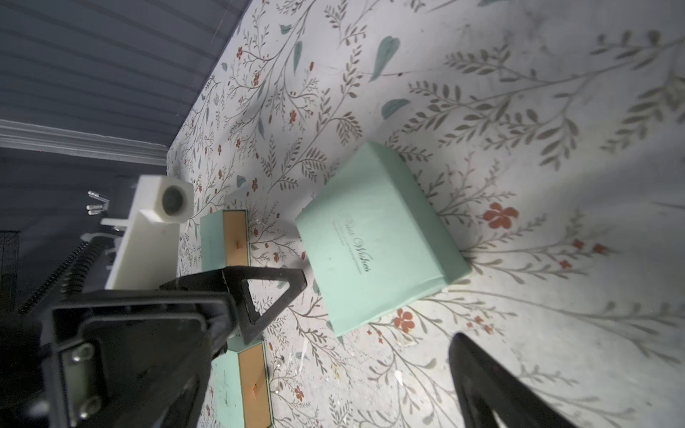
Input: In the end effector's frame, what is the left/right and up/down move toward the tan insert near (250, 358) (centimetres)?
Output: left 10.2 centimetres, down 19.8 centimetres
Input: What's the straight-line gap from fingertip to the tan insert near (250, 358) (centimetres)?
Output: 25.5 centimetres
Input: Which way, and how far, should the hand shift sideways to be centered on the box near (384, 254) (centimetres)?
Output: right 3.0 centimetres
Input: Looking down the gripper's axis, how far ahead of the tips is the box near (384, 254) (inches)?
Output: 2.2 inches
